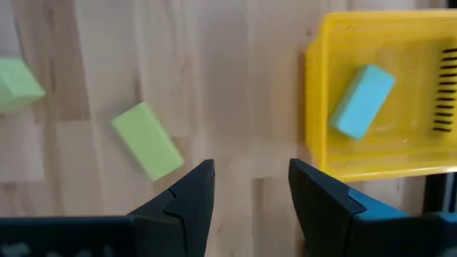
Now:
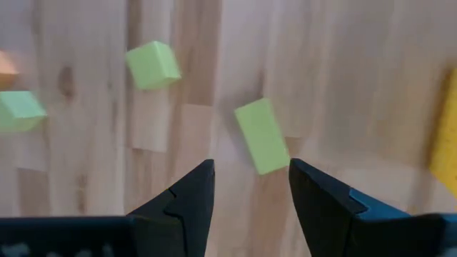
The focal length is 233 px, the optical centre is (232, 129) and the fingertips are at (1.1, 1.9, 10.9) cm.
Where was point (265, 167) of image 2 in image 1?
[158, 171]
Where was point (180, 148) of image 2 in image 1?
[62, 172]
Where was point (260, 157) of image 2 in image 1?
[149, 163]
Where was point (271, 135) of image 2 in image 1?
[158, 138]
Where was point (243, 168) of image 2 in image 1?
[135, 176]
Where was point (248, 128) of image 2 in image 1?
[131, 136]
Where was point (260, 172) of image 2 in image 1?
[153, 177]
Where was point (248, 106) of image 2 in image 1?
[126, 114]
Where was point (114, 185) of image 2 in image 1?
out of view
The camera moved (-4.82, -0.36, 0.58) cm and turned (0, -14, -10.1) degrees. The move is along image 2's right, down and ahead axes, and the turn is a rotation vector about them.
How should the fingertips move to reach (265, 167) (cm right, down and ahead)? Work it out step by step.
Same point in image 1: (158, 171)
Lens distortion: small
Without the rotation = (158, 171) rotated by (0, 14, 10.1) degrees = (211, 161)
Parallax in x = 211 − 265 = -54 px
Pixels from centre = 211 − 232 = -21 px
Depth = (focal length × move right − pixels from centre × move ahead) ÷ parallax = (233 × (-4.82) − (-21) × 0.58) ÷ (-54) = (-1123.06 − (-12.18)) ÷ (-54) = -1110.88 ÷ (-54) = 20.6 cm
Right of the camera = (x − centre x) × depth ÷ focal length = (265 − 232) × 20.6 ÷ 233 = 2.9 cm
Down from the camera = (y − centre y) × depth ÷ focal length = (167 − 129) × 20.6 ÷ 233 = 3.4 cm
Offset = (right, down, depth) − fingertips = (2.9, 3.4, 20.6) − (1.1, 1.9, 10.9) = (1.8, 1.5, 9.7) cm
Would closing now pinch that exact spot? no
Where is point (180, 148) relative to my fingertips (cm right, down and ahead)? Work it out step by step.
Same point in image 1: (62, 172)
Lens distortion: small
Without the rotation = (62, 172) rotated by (0, 14, 10.1) degrees = (133, 144)
Parallax in x = 133 − 180 = -47 px
Pixels from centre = 133 − 232 = -99 px
Depth = (focal length × move right − pixels from centre × move ahead) ÷ parallax = (233 × (-4.82) − (-99) × 0.58) ÷ (-47) = (-1123.06 − (-57.42)) ÷ (-47) = -1065.64 ÷ (-47) = 22.7 cm
Right of the camera = (x − centre x) × depth ÷ focal length = (180 − 232) × 22.7 ÷ 233 = -5.1 cm
Down from the camera = (y − centre y) × depth ÷ focal length = (148 − 129) × 22.7 ÷ 233 = 1.9 cm
Offset = (right, down, depth) − fingertips = (-5.1, 1.9, 22.7) − (1.1, 1.9, 10.9) = (-6.2, 0.0, 11.8) cm
Would closing now pinch that exact spot? no
